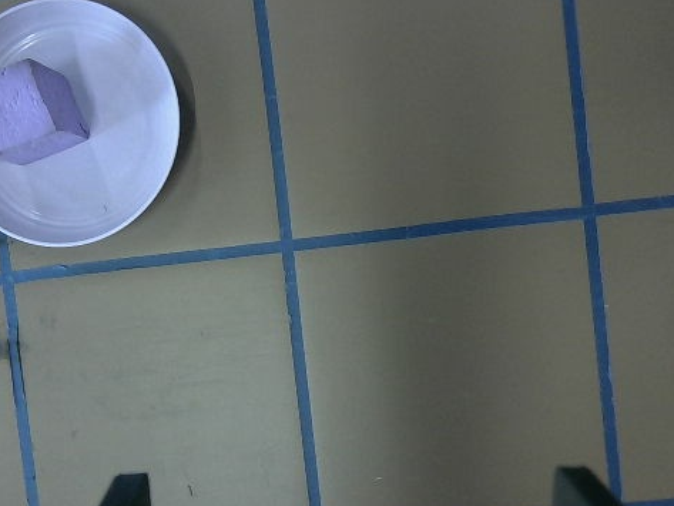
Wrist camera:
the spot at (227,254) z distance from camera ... 540 millimetres
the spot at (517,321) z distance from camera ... 536 millimetres
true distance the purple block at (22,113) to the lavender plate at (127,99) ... 87 millimetres
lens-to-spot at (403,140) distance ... 533 millimetres
